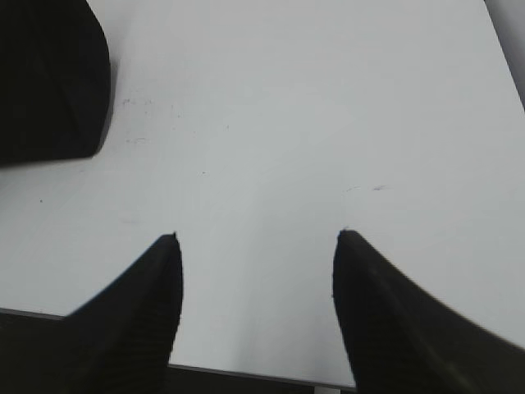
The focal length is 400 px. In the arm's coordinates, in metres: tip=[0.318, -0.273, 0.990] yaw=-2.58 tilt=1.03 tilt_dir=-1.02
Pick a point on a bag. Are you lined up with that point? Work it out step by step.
Bag: pixel (48, 74)
Spot straight below the gripper: (250, 387)
Error right in the image ≈ -0.172 m
Error up in the image ≈ 0.225 m
Image right, in the arm's axes = (cos(yaw), sin(yaw)) = (cos(-2.58), sin(-2.58)) = (-0.846, -0.533)
Image up, in the arm's axes = (-sin(yaw), cos(yaw)) = (0.533, -0.846)
Move = error right · image right + error up · image up = -0.172 · (-0.846, -0.533) + 0.225 · (0.533, -0.846) = (0.265, -0.099) m
Target = tip + move = (0.318, -0.273) + (0.265, -0.099) = (0.583, -0.372) m
Distance to move = √(0.265² + (-0.099)²) = 0.283 m
Lined up (within 0.02 m)? 0.283 ≥ 0.02, so no
